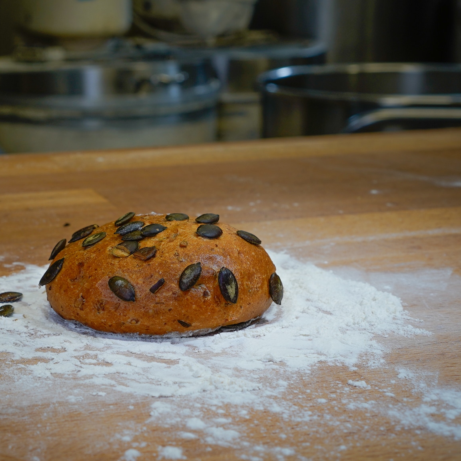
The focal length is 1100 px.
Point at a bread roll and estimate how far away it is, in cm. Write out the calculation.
Pixel: (162, 276)
Opposite edges: (40, 281), (276, 276)
Apparent size = √((276 − 40)² + (281 − 276)²) = 236 px
True size ≈ 10.0 cm
Depth = focal length × true size / apparent size = 1100 × 10.0 / 236 = 46.6 cm
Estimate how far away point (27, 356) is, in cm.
44.4
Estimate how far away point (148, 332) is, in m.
0.460
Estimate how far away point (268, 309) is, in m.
0.488
